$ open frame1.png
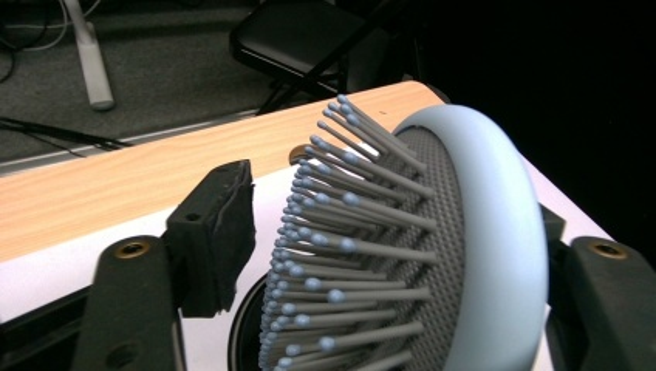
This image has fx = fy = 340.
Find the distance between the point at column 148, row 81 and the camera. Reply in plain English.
I'd say 1.288 m.
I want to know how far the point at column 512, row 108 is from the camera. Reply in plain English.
Its depth is about 0.979 m.
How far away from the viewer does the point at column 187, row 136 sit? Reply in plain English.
Around 0.365 m.
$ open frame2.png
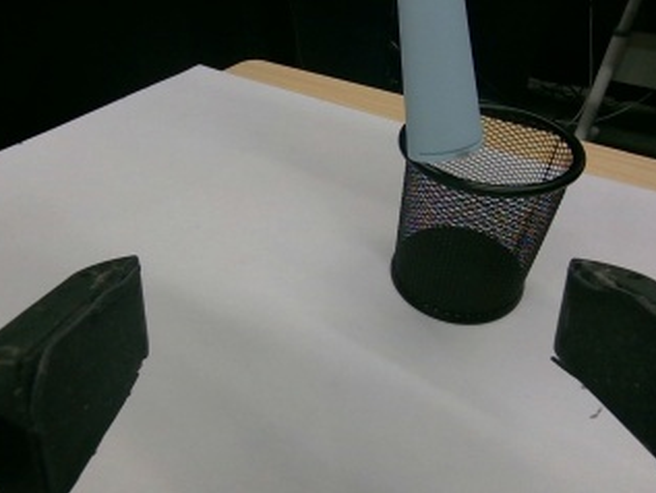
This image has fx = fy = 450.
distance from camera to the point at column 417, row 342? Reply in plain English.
Estimated at 0.257 m.
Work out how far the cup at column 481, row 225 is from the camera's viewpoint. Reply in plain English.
That's 0.217 m.
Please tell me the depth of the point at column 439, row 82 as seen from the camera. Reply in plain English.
It's roughly 0.190 m from the lens.
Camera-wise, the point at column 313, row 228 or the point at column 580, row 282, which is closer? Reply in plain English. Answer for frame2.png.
The point at column 580, row 282 is nearer the lens.
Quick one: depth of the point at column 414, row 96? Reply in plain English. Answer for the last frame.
Close to 0.200 m.
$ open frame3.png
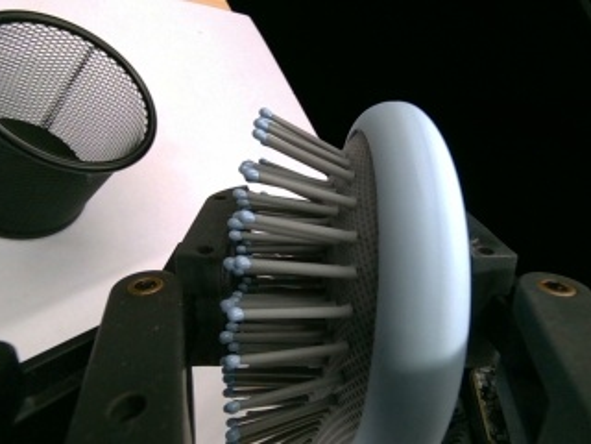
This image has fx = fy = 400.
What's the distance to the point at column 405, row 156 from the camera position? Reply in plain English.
Looks like 0.077 m.
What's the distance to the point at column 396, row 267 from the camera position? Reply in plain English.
0.070 m.
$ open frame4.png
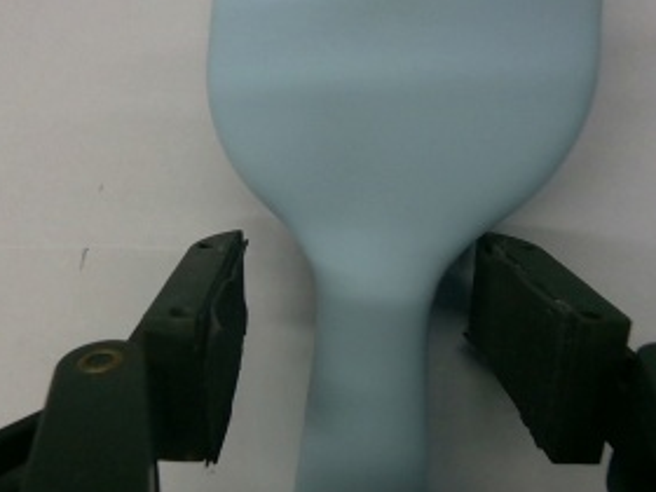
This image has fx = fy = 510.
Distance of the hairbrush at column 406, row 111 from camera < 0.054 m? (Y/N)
N
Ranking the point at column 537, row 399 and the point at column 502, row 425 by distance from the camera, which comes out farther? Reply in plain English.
The more distant is the point at column 502, row 425.
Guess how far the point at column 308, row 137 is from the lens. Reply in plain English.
It's 0.076 m away.
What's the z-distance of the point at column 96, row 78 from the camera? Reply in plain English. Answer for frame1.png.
Around 1.183 m.
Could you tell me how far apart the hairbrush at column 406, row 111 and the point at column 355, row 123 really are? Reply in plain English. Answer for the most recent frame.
Estimated: 0.008 m.
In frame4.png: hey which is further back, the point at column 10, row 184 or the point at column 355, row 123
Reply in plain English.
The point at column 10, row 184.
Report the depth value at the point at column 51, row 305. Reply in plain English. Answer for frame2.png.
Roughly 0.062 m from the viewpoint.
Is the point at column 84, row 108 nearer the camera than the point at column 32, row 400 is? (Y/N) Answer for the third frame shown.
N
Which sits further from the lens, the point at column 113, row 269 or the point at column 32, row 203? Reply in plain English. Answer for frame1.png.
The farther one is the point at column 32, row 203.
